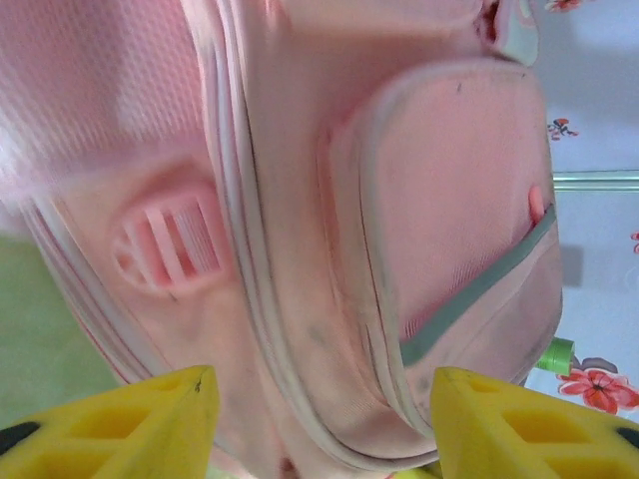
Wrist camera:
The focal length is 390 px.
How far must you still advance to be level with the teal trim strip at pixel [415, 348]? Approximately 43 mm.
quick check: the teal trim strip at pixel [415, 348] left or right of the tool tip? Right.
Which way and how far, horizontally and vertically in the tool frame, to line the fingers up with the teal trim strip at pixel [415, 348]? Right by 35 mm; down by 38 mm.
